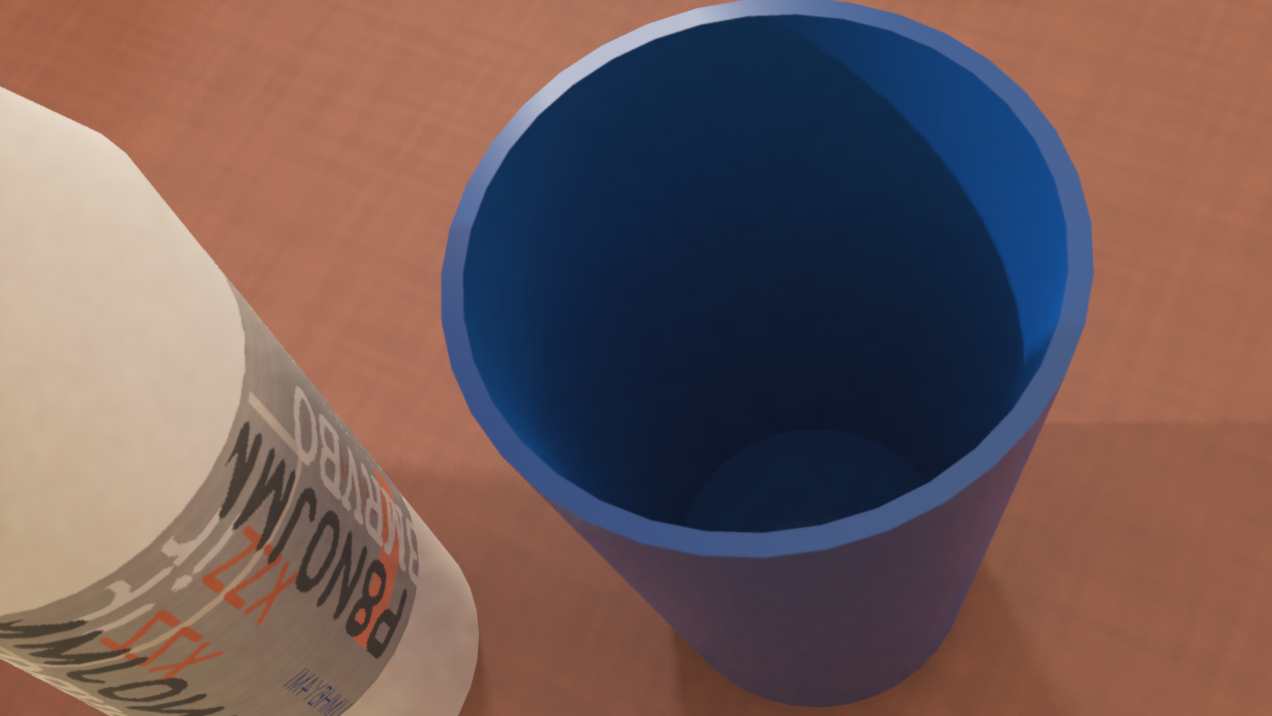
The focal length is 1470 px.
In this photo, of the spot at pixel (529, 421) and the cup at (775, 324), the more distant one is the cup at (775, 324).
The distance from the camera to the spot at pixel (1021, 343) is 20.9 centimeters.
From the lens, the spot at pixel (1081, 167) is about 31.7 centimeters away.
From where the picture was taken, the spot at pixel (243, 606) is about 20.5 centimeters away.
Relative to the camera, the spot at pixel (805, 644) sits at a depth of 21.7 centimeters.
